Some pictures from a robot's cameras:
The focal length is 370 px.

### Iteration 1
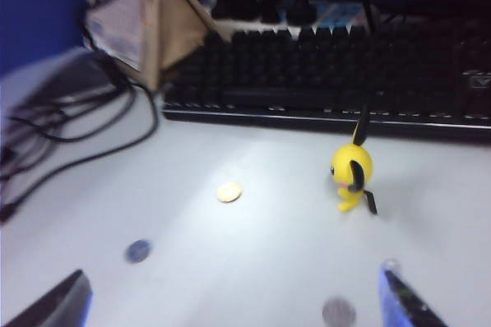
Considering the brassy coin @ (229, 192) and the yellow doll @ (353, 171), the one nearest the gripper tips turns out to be the yellow doll.

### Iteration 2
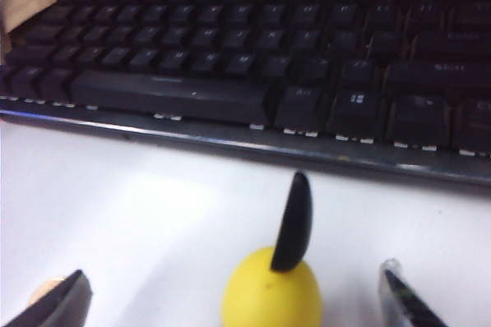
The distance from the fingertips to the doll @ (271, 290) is 1.1cm.
